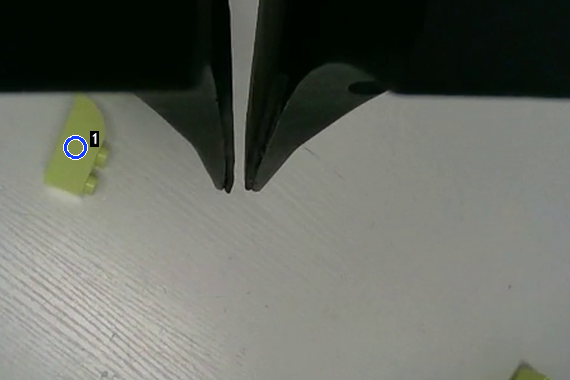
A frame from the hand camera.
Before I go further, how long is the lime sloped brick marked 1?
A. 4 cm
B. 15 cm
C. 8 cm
A
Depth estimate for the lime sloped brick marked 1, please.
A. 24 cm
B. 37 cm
A
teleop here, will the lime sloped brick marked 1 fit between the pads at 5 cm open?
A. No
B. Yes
B
